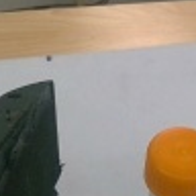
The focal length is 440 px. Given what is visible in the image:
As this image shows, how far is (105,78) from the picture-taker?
33.4cm

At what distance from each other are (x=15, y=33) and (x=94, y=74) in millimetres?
110

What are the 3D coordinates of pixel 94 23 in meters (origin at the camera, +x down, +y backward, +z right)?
(-0.071, -0.426, -0.001)

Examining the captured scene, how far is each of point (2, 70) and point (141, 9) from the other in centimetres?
16.9

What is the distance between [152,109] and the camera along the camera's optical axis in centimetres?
30.9

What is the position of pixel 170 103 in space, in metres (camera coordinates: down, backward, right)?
(0.004, -0.313, 0.052)

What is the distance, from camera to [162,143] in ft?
0.408

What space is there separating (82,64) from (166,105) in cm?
7.5

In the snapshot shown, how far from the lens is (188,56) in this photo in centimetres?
35.4

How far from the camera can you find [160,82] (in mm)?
331

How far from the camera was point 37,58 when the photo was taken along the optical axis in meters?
0.352

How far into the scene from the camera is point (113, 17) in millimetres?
435

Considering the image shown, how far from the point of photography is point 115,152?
0.281 m

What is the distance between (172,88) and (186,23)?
12.6 cm
